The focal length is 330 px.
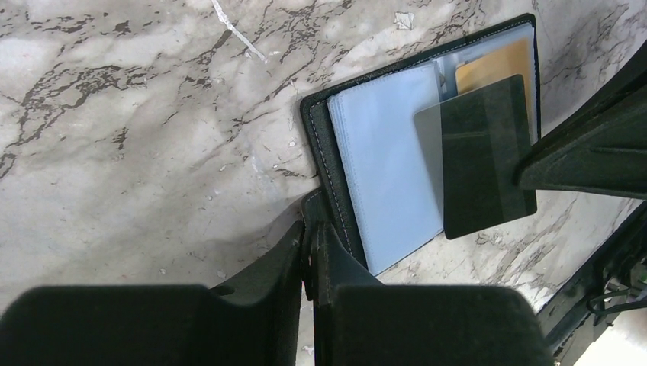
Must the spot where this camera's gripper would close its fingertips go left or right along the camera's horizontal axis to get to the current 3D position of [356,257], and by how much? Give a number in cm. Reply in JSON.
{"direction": "right", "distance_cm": 2.2}

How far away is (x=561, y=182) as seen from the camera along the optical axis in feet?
0.57

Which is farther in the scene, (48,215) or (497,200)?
(497,200)

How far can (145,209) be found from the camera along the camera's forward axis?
0.12m

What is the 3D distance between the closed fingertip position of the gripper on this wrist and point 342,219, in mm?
17

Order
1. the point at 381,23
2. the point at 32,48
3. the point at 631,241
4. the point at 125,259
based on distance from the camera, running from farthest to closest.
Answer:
the point at 631,241
the point at 381,23
the point at 125,259
the point at 32,48

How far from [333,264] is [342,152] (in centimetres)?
6.7

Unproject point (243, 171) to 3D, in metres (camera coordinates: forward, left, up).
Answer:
(0.137, 0.035, 0.007)

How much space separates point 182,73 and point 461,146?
135 millimetres

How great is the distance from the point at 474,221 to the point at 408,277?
0.168ft

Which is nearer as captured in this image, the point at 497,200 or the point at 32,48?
the point at 32,48

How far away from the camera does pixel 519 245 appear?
0.25 metres

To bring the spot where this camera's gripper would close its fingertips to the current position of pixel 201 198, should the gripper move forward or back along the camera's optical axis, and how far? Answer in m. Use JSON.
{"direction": "back", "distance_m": 0.018}

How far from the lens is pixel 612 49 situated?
0.24 metres

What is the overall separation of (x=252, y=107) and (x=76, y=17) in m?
0.06

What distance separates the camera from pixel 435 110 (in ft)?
0.54

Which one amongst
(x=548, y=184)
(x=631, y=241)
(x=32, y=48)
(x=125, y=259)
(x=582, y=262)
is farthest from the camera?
(x=631, y=241)

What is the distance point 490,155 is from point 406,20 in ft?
0.27

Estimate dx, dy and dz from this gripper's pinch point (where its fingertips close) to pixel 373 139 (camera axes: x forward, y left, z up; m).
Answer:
(0.003, -0.029, 0.040)

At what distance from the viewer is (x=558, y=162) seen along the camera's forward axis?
168 mm

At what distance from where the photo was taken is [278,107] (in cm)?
13.7

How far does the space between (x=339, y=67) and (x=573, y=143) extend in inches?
4.78

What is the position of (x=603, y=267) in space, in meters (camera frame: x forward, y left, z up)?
(0.319, -0.270, -0.078)

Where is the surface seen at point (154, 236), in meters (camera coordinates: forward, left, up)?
(0.127, 0.066, -0.019)

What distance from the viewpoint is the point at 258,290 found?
0.243ft

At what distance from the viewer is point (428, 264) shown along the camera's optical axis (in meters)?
0.21
